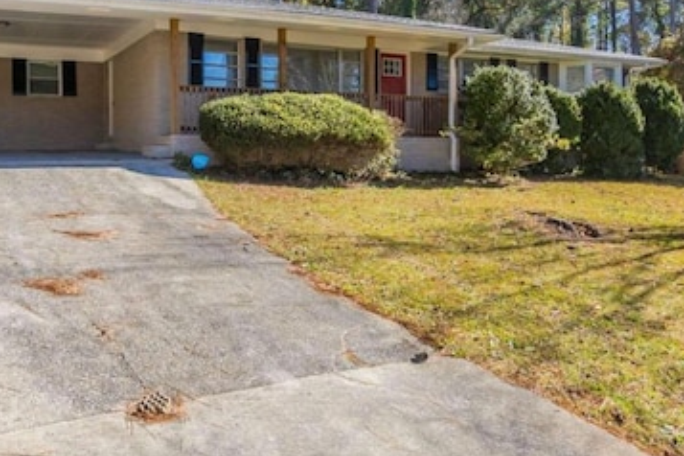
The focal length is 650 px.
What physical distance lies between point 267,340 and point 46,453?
1.63 metres

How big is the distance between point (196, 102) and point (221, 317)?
26.8 feet

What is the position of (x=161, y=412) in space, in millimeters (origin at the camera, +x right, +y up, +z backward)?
(-820, -828, -2955)

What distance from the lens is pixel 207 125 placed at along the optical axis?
1051 cm

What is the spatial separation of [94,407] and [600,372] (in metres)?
2.72

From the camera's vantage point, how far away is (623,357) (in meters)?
4.14

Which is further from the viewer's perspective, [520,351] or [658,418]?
[520,351]

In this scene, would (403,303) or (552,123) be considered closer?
(403,303)

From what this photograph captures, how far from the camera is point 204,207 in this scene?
25.6ft

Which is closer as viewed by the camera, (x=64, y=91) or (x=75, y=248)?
(x=75, y=248)

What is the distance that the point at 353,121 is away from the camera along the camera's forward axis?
10870 mm

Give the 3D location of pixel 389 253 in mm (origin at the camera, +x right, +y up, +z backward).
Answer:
(430, -230, -6328)

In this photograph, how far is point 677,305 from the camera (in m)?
5.22

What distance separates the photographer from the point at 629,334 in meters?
4.53

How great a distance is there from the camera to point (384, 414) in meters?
3.22

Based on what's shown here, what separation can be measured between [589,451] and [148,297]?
2806 mm

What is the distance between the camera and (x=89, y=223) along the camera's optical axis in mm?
6486

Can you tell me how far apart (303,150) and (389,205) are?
2.15 metres

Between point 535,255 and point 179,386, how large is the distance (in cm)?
422

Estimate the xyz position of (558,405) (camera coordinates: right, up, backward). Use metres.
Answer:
(1.07, -0.87, -3.52)

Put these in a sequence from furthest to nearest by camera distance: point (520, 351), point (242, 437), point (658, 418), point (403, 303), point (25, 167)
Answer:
point (25, 167)
point (403, 303)
point (520, 351)
point (658, 418)
point (242, 437)

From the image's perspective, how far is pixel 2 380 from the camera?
304 centimetres

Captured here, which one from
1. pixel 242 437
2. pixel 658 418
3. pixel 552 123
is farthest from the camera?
pixel 552 123
